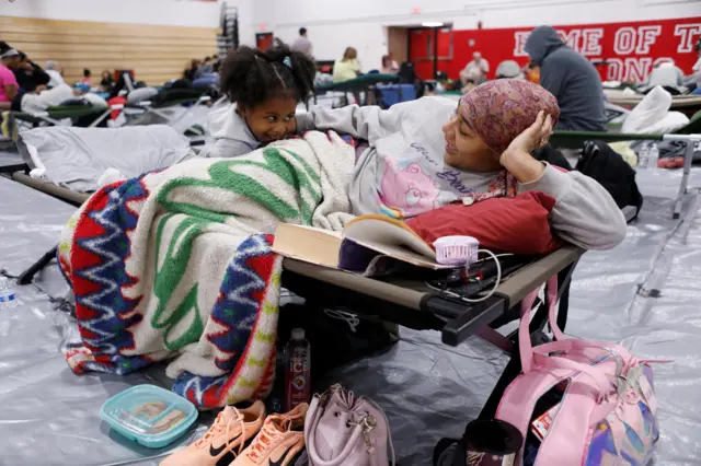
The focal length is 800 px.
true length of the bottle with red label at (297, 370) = 0.2 m.
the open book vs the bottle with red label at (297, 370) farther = The bottle with red label.
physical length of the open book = 0.4 m.
